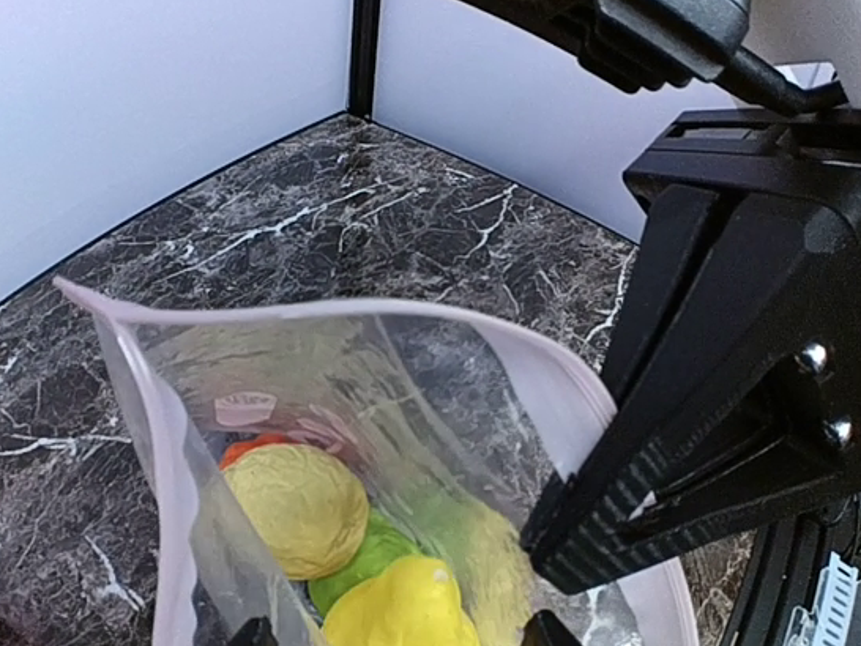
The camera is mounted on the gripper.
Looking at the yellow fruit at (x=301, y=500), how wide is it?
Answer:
About 2.2 in, judging by the image.
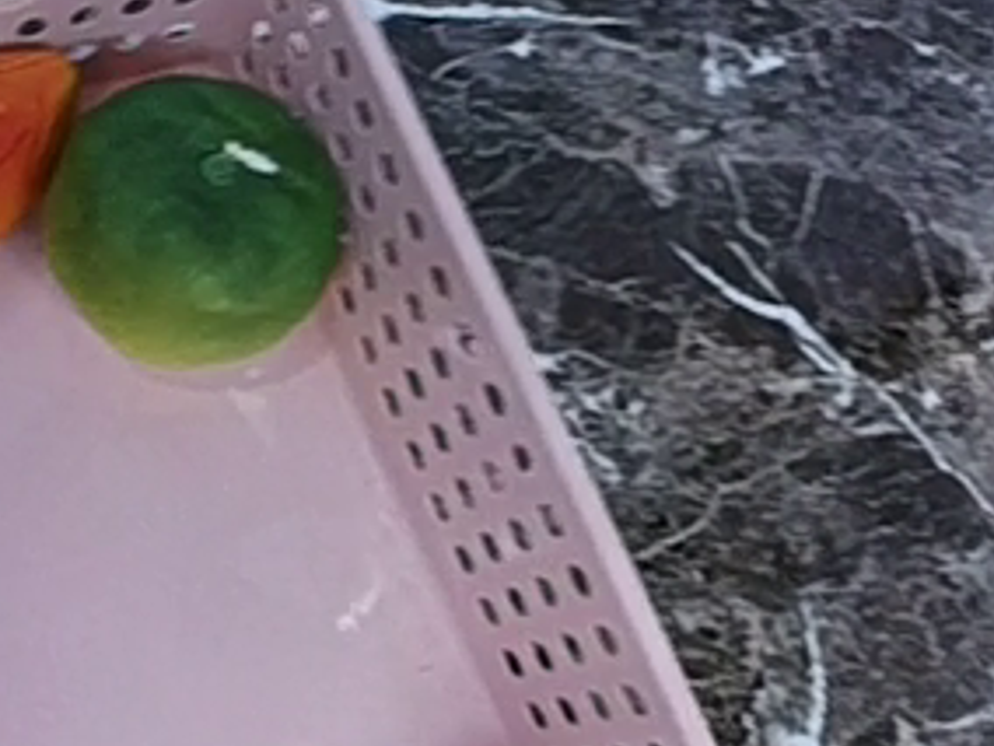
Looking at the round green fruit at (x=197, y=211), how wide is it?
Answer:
About 2.9 in, judging by the image.
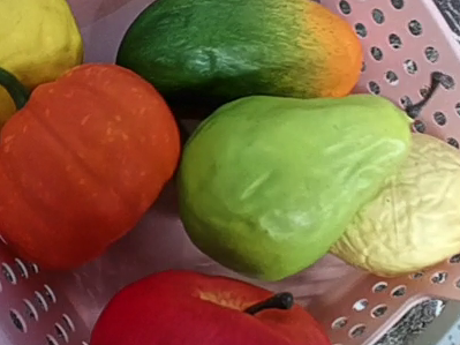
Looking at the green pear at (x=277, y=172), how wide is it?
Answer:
About 2.9 in, judging by the image.
